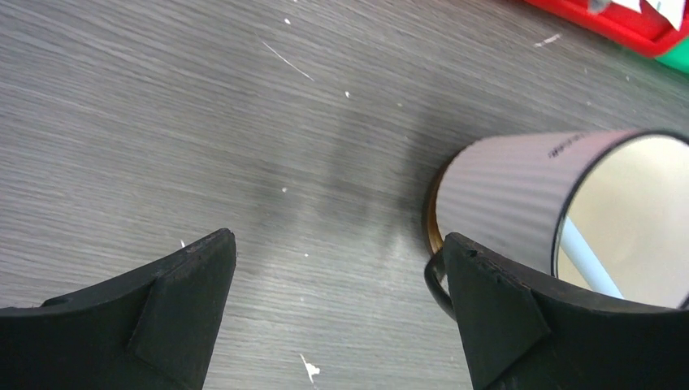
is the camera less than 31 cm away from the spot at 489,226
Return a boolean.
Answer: True
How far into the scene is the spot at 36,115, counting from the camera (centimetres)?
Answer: 18.4 cm.
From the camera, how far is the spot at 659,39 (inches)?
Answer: 9.3 in.
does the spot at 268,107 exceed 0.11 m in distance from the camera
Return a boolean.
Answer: True
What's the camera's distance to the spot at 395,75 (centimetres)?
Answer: 23.1 cm.
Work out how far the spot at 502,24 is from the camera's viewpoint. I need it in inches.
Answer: 9.7 in.
